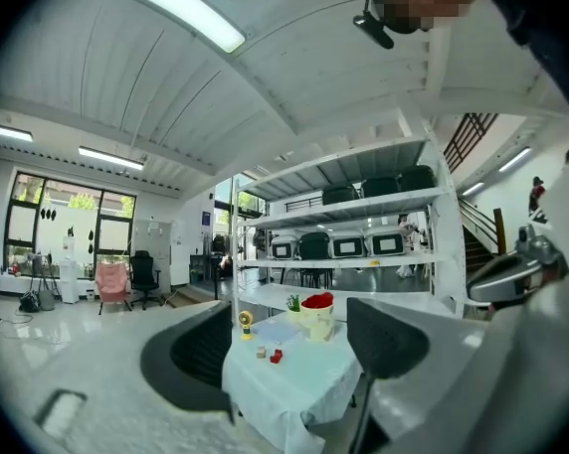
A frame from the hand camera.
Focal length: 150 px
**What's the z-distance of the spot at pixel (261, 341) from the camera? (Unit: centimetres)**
67.4 centimetres.

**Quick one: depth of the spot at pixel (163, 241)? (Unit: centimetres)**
315.1 centimetres.

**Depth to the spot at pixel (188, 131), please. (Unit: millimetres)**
1889 millimetres.

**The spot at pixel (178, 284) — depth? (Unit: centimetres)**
334.4 centimetres.

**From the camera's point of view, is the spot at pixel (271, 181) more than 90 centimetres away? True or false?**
True.

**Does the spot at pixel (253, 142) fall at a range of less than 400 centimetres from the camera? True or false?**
True.

